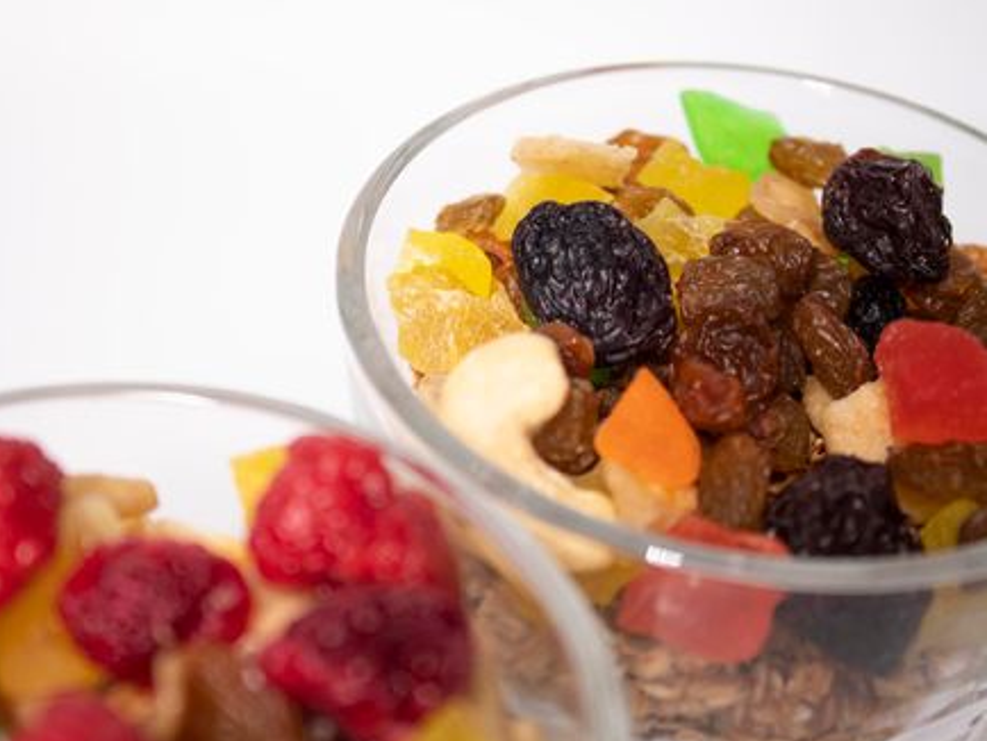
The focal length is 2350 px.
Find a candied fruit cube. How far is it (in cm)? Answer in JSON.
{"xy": [446, 319], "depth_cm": 30.3}
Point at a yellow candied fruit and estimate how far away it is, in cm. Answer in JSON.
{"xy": [37, 642], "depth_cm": 23.6}
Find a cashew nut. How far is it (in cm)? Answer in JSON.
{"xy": [510, 423], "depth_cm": 27.3}
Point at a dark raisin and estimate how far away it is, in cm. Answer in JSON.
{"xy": [849, 530], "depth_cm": 26.8}
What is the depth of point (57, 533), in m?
0.246
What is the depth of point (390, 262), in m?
0.317
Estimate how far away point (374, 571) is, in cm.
23.8
